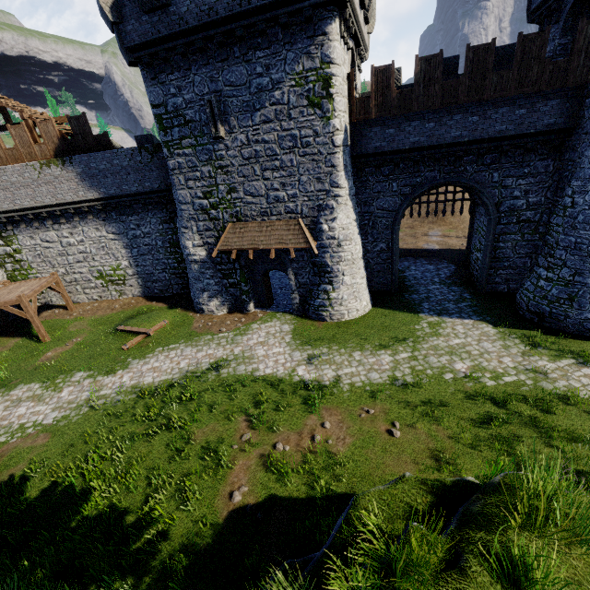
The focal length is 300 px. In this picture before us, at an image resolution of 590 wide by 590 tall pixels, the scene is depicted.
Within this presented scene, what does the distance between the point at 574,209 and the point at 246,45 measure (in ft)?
51.3

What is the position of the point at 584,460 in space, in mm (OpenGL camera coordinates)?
(8159, -4672, -8328)

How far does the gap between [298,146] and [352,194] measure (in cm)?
358

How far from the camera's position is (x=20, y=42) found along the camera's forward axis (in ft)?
245

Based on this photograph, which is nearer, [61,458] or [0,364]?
[61,458]

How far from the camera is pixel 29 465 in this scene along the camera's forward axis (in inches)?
423

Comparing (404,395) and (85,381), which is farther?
(85,381)

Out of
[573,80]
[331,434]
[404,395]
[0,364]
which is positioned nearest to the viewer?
[331,434]

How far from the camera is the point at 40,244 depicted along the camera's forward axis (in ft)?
69.8

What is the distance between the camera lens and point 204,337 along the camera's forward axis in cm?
1716

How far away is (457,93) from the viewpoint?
13.6 metres

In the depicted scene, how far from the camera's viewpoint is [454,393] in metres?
11.3

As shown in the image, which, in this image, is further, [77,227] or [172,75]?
[77,227]

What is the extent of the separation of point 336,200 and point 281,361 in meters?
8.43

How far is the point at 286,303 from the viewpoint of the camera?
19734 mm

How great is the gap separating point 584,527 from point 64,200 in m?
26.3

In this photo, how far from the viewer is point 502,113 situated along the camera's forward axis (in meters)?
13.6

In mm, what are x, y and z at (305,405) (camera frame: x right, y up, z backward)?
(419, -4350, -11648)

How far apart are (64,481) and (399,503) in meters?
11.0

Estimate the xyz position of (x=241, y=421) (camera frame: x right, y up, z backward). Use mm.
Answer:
(-2031, -4857, -11305)

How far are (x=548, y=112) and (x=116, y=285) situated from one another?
2762 cm

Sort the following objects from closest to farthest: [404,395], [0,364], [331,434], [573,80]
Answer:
1. [331,434]
2. [404,395]
3. [573,80]
4. [0,364]

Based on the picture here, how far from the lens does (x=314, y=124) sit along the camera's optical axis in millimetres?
13531
